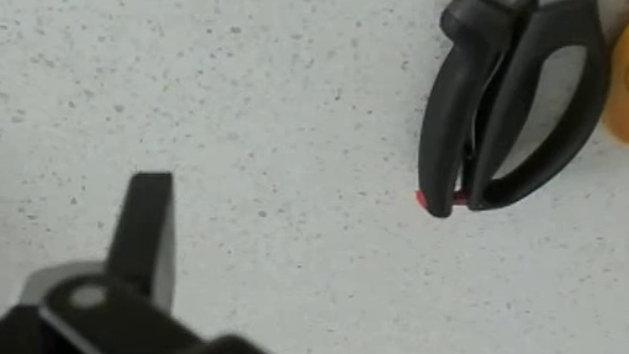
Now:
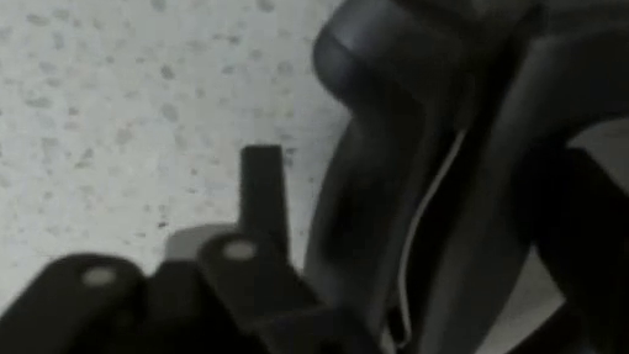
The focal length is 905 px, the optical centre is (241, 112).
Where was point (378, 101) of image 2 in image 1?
[470, 41]
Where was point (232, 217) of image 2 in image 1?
[374, 95]
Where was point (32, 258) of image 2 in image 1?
[268, 116]
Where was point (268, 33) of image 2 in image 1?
[406, 8]
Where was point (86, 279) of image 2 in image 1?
on the gripper
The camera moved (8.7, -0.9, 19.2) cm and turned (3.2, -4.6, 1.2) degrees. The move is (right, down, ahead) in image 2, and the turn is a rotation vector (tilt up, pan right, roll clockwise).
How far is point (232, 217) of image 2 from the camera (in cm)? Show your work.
Match in image 1: (374, 95)
Lens distortion: small
Without the rotation = (374, 95) rotated by (-3.2, 4.6, -1.2) degrees = (450, 142)
Shift in x = 450 - 232 = 218 px
Pixels from centre = 450 - 241 = 209 px
Depth = (focal length × move right - pixels from centre × move ahead) / shift = (905 × 8.7 - 209 × 19.2) / 218 = (7873.5 - 4012.8) / 218 = 3860.7 / 218 = 17.7 cm
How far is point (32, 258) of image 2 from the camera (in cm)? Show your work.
Match in image 1: (268, 116)
Lens distortion: small
Without the rotation = (268, 116) rotated by (-3.2, 4.6, -1.2) degrees = (342, 165)
Shift in x = 342 - 32 = 310 px
Pixels from centre = 342 - 241 = 101 px
Depth = (focal length × move right - pixels from centre × move ahead) / shift = (905 × 8.7 - 101 × 19.2) / 310 = (7873.5 - 1939.2) / 310 = 5934.3 / 310 = 19.1 cm
